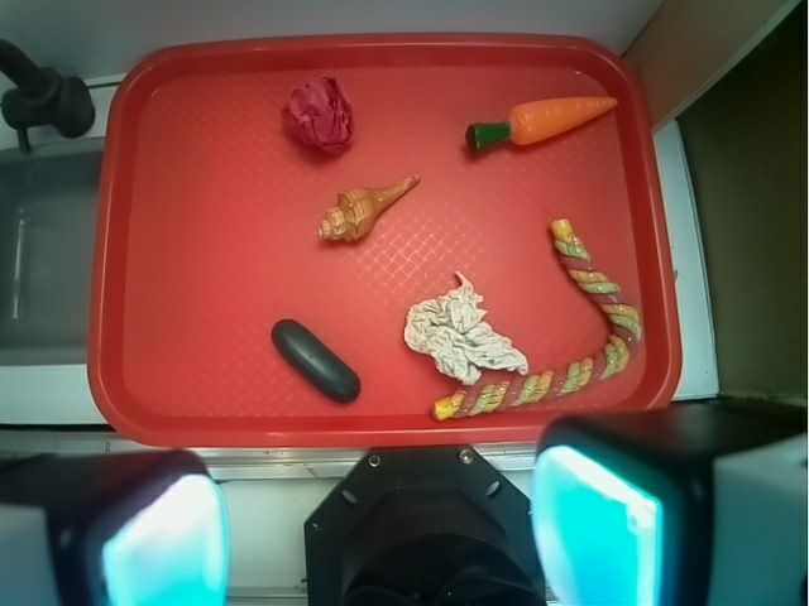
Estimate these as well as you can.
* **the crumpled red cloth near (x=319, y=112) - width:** 5 centimeters
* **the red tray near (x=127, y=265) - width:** 40 centimeters
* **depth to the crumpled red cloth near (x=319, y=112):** 27 centimeters
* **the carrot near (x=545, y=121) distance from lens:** 29 centimeters
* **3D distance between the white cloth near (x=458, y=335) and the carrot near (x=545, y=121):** 17 centimeters
